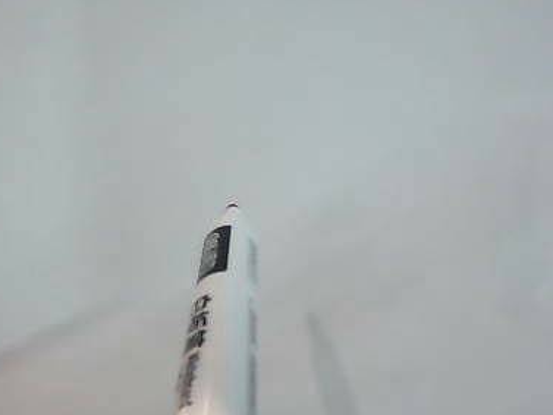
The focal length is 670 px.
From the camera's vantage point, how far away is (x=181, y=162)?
0.37 metres

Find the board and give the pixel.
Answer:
(452, 148)

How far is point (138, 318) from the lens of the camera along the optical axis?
439 millimetres

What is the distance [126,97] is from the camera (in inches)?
15.22

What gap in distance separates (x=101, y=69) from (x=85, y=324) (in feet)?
0.63

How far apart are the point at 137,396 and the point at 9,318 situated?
158mm

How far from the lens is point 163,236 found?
15.70 inches

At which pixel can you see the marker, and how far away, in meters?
(210, 368), 0.118 meters

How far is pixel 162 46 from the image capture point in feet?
1.17

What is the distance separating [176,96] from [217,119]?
0.100ft

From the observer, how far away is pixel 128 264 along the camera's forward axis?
0.43 meters

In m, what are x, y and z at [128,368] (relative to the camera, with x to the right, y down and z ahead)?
(-0.102, 0.111, 0.460)

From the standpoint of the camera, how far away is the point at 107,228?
43.4cm

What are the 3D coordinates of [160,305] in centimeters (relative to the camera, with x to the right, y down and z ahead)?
(-7.3, 6.2, 41.9)

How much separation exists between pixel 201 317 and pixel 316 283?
8.09 inches

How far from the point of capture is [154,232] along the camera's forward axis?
1.322 ft
